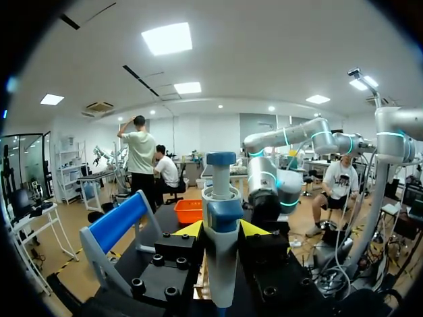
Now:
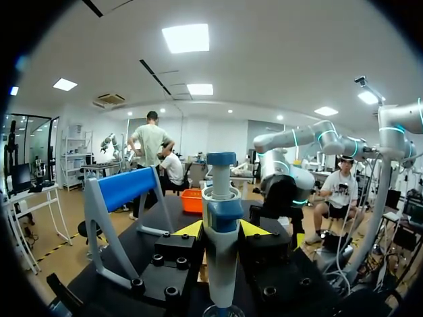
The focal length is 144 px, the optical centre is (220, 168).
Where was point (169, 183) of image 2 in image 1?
[166, 187]
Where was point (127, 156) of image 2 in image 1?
[122, 161]
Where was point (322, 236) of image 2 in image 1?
[322, 227]
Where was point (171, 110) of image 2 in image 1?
[161, 111]
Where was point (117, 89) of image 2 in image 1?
[104, 97]
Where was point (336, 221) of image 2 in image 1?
[335, 211]
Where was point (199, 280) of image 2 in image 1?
[196, 296]
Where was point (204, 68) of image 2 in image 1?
[189, 67]
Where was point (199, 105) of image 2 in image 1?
[188, 103]
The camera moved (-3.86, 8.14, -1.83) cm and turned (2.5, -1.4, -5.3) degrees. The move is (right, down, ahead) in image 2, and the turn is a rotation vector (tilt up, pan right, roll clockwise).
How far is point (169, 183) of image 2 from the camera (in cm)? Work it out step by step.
Same point in image 1: (166, 187)
Lens distortion: small
With the camera's turn undone = (166, 187) rotated by (-2.5, 1.4, 5.3) degrees = (168, 188)
Disparity in y = 188 - 183 = 5 px, too small to triangulate
Estimated depth ~ 259.8 cm
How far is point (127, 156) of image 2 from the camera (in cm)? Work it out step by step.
Same point in image 1: (122, 161)
Lens distortion: too large to triangulate
Estimated depth ~ 293.5 cm
